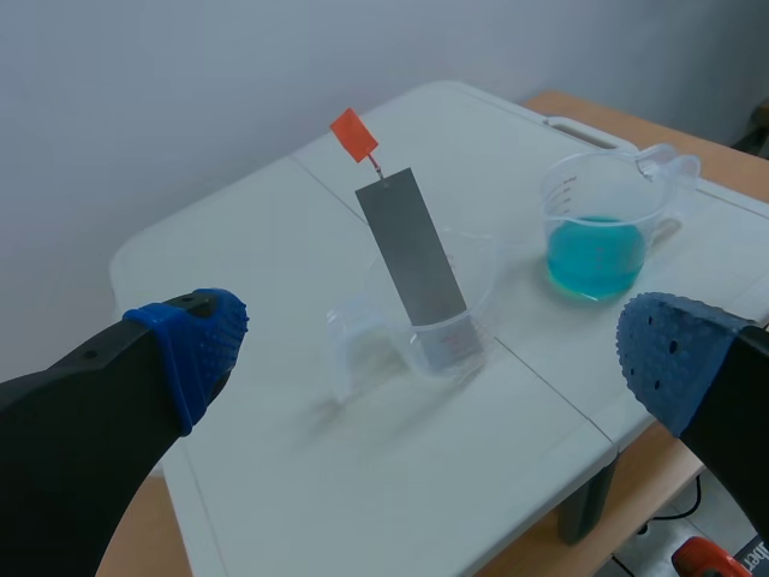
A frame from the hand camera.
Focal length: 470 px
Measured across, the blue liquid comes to 71 millimeters.
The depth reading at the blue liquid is 364 millimeters.
